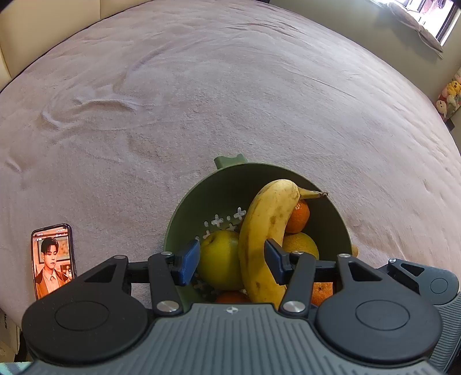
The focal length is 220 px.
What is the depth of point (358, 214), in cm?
32.0
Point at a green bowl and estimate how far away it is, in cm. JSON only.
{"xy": [219, 199], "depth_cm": 24.5}
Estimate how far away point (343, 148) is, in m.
0.389
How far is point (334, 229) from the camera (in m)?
0.226
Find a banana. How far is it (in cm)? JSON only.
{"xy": [271, 208], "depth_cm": 18.5}
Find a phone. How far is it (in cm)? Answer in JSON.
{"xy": [52, 247], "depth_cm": 19.7}
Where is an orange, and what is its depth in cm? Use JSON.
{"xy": [298, 219], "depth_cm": 22.2}
